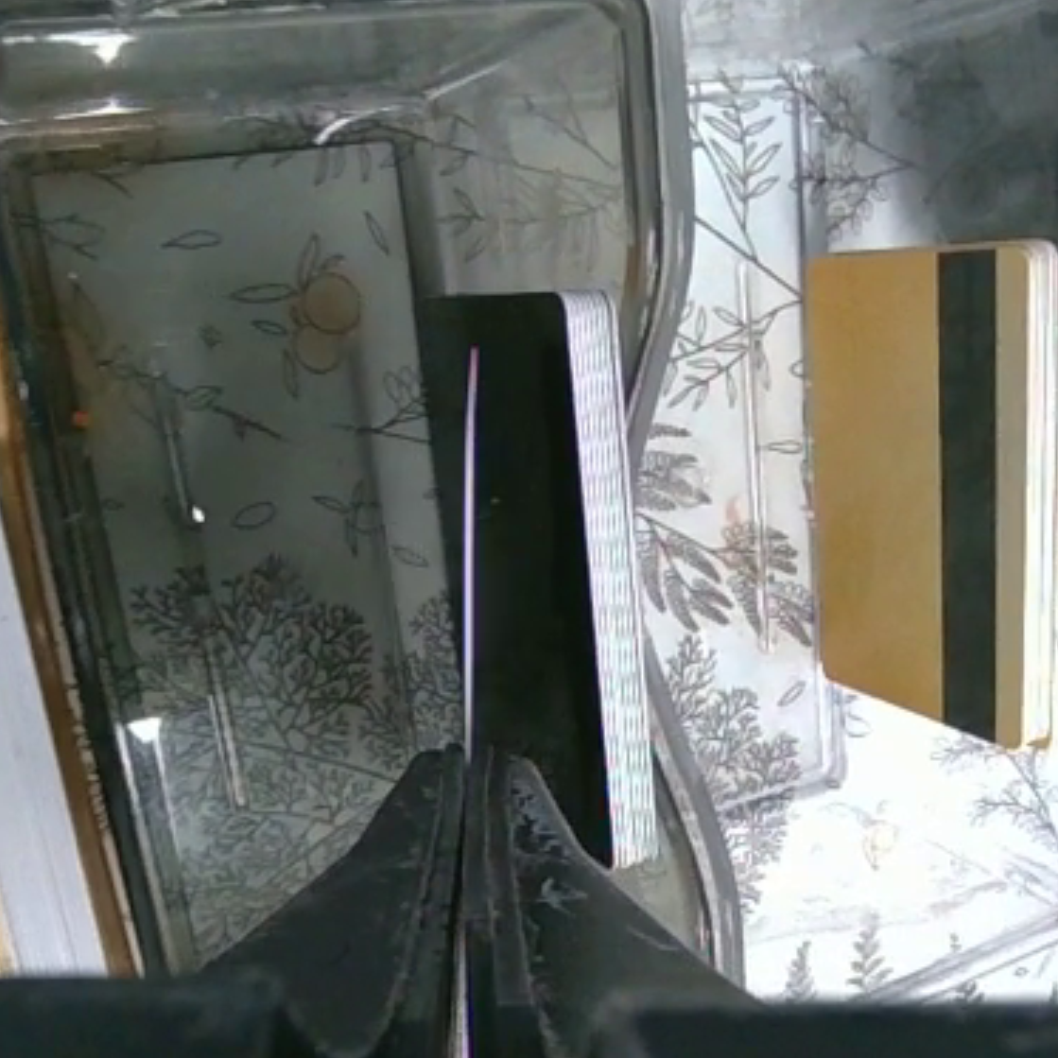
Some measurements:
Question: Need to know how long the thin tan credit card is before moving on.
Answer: 84 millimeters

